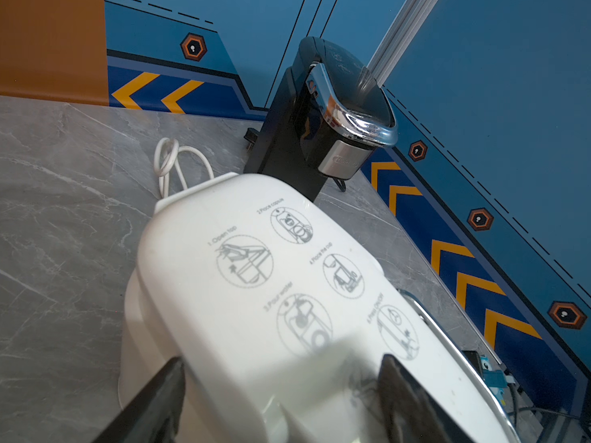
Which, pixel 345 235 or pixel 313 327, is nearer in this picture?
pixel 313 327

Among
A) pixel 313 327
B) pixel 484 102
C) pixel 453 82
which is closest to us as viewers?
pixel 313 327

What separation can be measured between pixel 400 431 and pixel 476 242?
613mm

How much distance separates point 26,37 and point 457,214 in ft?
2.66

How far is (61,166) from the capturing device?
349 millimetres

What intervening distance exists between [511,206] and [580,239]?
10.5cm

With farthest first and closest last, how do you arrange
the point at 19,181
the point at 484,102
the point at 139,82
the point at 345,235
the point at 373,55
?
the point at 373,55 > the point at 484,102 > the point at 139,82 > the point at 19,181 > the point at 345,235

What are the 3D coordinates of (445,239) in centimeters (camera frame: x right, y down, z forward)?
(34.4, 3.9, 63.9)

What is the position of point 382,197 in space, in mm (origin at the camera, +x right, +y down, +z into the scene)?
(238, -63, 756)

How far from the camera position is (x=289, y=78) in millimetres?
368

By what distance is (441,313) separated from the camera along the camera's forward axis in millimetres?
517

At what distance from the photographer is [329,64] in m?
0.31

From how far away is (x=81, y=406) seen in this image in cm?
23.0

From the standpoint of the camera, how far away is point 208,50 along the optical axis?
49.1 centimetres

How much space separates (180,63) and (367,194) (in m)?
0.47

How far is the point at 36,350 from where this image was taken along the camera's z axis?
236 mm

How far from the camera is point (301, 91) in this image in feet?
1.09

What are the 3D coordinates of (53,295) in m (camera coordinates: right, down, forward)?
(-0.248, 0.071, 0.265)

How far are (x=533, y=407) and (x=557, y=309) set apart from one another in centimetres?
17.0

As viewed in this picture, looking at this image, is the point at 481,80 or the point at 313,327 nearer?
the point at 313,327

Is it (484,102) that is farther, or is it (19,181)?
(484,102)

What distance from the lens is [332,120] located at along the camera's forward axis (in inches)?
10.92

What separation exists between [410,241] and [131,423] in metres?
0.68
